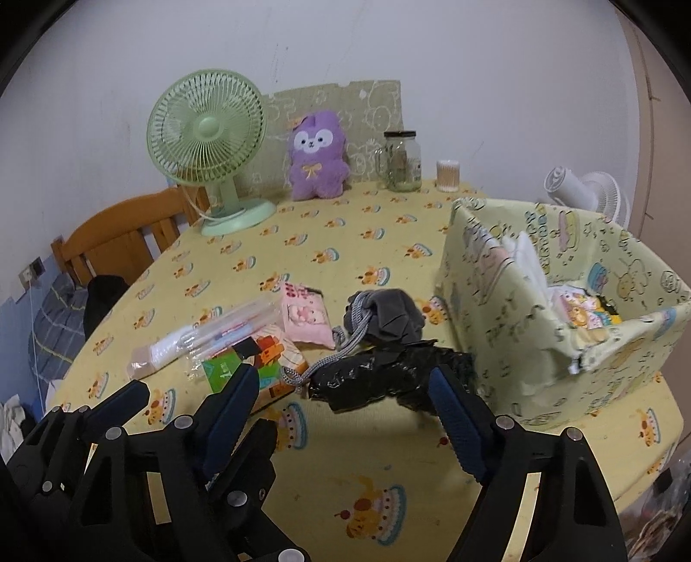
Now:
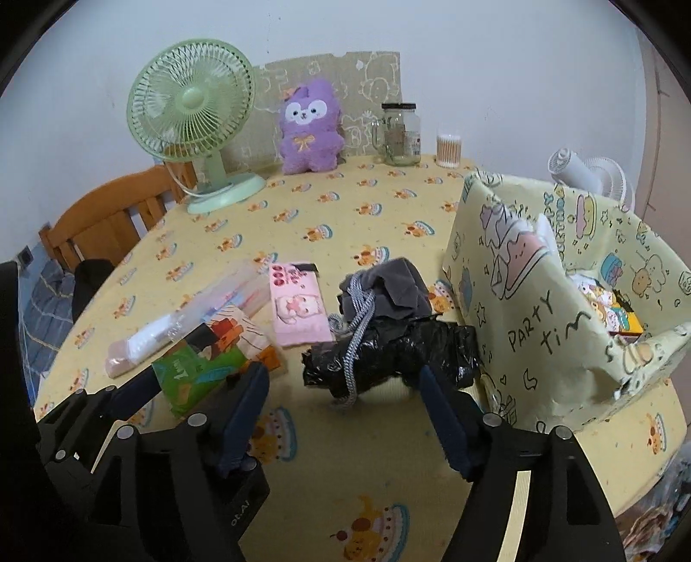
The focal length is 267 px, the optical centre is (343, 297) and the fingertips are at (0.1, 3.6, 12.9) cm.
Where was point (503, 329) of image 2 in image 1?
[482, 329]
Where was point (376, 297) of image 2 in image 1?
[372, 317]
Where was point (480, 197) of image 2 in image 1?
[462, 220]
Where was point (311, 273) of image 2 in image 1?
[317, 294]
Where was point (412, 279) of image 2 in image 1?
[402, 306]
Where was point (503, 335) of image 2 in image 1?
[483, 334]
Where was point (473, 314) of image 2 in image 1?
[461, 321]
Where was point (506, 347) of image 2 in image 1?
[486, 344]
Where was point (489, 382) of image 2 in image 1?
[477, 380]
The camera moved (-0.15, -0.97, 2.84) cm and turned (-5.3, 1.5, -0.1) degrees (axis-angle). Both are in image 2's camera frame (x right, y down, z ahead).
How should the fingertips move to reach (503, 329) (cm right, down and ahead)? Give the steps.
In image 1: (482, 329)
Lens distortion: too large to triangulate
Estimated depth ~ 11.3 cm
Right of the camera ~ 7.8 cm
Down from the camera ~ 1.5 cm
From the fingertips = (right, down, depth) - fingertips = (7.8, 1.5, 11.3) - (0.1, 3.6, 12.9) = (7.7, -2.1, -1.6) cm
If I closed now, would that point be between the fingertips? no
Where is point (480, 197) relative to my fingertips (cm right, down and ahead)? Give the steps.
In image 1: (462, 220)
Lens distortion: too large to triangulate
Estimated depth ~ 13.2 cm
Right of the camera ~ 7.9 cm
Down from the camera ~ -5.8 cm
From the fingertips = (right, down, depth) - fingertips = (7.9, -5.8, 13.2) - (0.1, 3.6, 12.9) = (7.8, -9.4, 0.3) cm
If I closed now, would that point be between the fingertips? no
